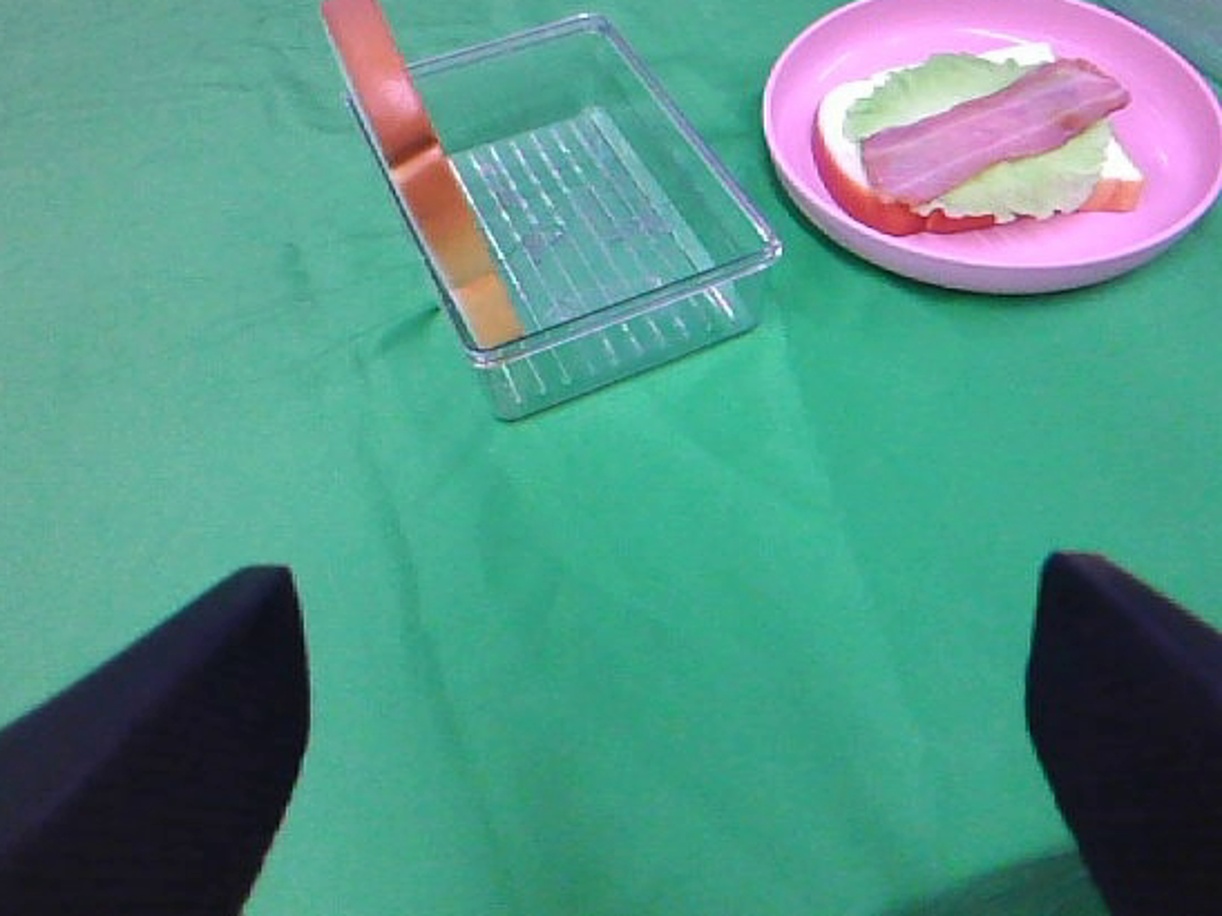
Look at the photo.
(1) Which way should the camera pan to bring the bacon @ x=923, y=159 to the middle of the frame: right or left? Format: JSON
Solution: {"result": "right"}
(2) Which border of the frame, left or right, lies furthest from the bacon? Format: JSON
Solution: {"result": "left"}
